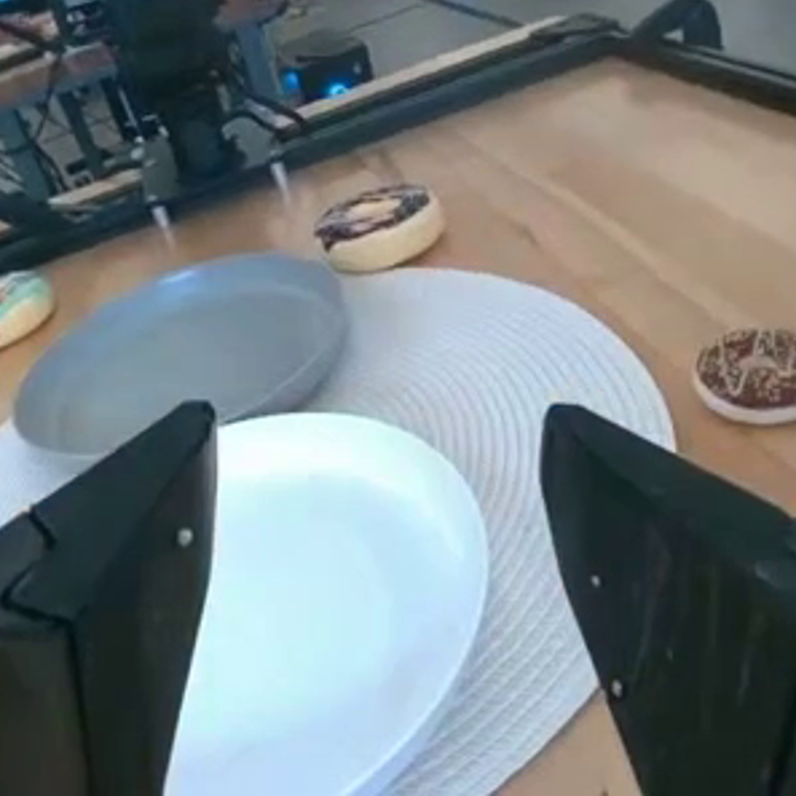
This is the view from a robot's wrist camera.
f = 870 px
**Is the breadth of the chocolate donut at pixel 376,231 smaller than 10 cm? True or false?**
true

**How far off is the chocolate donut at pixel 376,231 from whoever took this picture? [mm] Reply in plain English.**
The depth of the chocolate donut at pixel 376,231 is 538 mm.

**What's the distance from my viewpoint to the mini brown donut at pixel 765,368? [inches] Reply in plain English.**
From the viewpoint of this photo, the mini brown donut at pixel 765,368 is 13.2 in away.

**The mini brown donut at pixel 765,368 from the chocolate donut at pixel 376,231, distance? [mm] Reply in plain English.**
In the real scene, the mini brown donut at pixel 765,368 and the chocolate donut at pixel 376,231 are separated by 252 mm, point to point.

